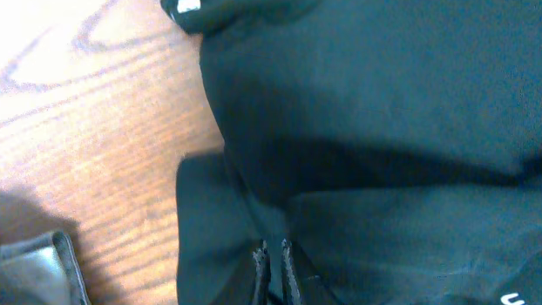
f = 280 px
Query: camera to pixel <222, 211> distance pls
Result: About 0.216 m from the camera.
Query: How far off is pixel <388, 74> from pixel <503, 247>?
Result: Roughly 0.142 m.
Query: Pixel <413, 204> vs pixel <388, 74>, which is nearer the lens?
Result: Looks like pixel <413, 204>.
Query: How far apart, point to point, are pixel <386, 173> and pixel <222, 211>?
Result: Somewhere around 0.127 m.
Query: Please determine whether pixel <3, 132> is closer to the camera than pixel <503, 247>.
Result: no
